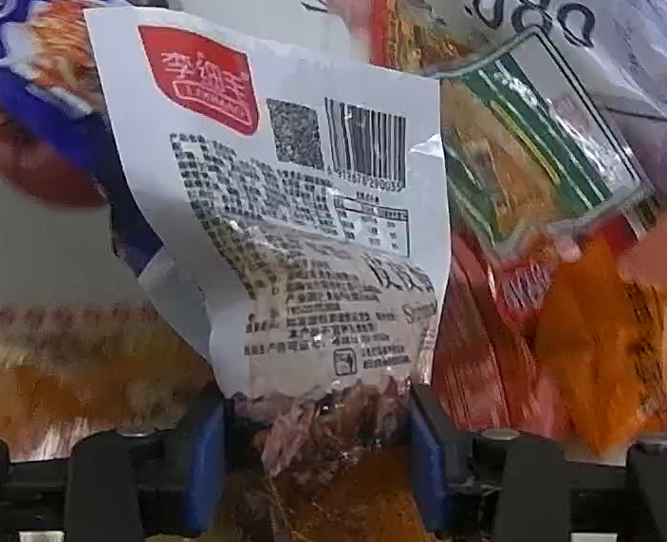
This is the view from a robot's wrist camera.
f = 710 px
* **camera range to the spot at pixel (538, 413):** 24.2 centimetres
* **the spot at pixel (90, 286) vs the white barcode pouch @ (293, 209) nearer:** The white barcode pouch @ (293, 209)
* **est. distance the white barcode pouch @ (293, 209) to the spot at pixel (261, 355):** 3.3 centimetres
